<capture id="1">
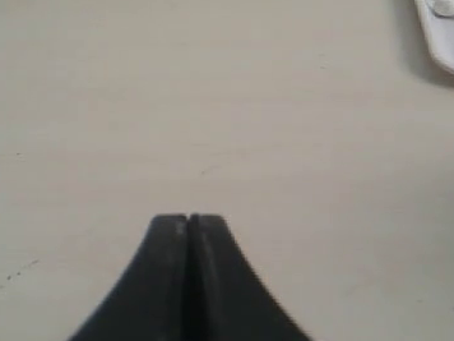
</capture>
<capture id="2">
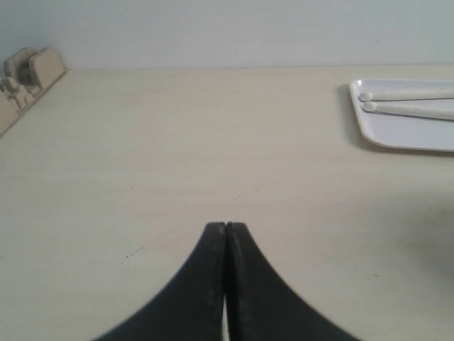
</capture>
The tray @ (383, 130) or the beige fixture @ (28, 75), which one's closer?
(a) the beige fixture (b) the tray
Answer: b
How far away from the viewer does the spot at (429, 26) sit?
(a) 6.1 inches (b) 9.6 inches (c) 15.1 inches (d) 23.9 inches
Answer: d
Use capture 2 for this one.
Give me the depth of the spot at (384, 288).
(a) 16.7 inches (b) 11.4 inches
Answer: b
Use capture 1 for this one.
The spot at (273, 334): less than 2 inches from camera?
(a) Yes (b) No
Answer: b
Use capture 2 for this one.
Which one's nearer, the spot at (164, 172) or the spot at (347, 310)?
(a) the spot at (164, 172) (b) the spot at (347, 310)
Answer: b
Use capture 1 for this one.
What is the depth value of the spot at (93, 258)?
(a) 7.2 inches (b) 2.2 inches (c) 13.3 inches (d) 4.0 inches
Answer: c
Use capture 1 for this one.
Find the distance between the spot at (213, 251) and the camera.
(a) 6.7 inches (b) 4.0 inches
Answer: b
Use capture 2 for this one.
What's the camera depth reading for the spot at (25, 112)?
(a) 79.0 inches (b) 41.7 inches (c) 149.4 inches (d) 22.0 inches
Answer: d
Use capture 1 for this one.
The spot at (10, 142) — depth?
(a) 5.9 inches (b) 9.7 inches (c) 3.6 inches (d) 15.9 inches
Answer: d
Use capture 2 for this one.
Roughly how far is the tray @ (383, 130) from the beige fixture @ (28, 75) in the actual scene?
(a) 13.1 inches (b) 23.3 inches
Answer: b
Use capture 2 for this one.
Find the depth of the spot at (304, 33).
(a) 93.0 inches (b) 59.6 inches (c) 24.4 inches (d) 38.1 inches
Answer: c
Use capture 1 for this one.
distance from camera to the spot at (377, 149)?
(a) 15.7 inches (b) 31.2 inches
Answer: a
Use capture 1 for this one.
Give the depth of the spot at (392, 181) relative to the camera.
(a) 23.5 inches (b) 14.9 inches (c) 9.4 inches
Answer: b
